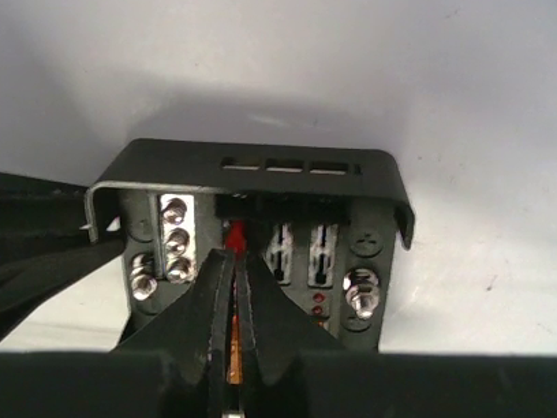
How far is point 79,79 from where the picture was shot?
0.161 metres

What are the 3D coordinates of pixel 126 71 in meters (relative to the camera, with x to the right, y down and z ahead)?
(-0.046, -0.041, 0.158)

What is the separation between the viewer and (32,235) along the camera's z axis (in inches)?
5.62

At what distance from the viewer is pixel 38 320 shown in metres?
0.213

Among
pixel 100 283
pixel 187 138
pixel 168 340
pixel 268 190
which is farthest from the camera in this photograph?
pixel 100 283

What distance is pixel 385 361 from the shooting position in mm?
35

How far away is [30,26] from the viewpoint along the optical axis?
0.153 meters

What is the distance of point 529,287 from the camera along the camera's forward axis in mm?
185

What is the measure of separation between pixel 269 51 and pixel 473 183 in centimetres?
7.4

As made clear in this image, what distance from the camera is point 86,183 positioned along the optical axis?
17.9 cm

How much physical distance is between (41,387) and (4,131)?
0.538 ft

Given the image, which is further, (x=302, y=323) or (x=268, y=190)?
(x=268, y=190)

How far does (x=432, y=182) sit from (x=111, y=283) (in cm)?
12.0

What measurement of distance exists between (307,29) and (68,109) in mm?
79

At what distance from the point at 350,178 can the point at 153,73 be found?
0.066 m

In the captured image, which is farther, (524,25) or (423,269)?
(423,269)

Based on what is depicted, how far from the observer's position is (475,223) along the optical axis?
6.88 inches

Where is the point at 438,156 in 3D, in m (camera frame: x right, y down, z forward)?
(0.048, -0.016, 0.164)

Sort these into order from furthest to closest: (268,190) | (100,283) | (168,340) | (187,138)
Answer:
1. (100,283)
2. (187,138)
3. (268,190)
4. (168,340)

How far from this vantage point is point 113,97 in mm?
163

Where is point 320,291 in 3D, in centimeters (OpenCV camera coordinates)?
(1.2, 2.5, 16.6)

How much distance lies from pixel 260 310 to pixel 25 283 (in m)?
0.083

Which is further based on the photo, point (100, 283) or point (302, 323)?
point (100, 283)
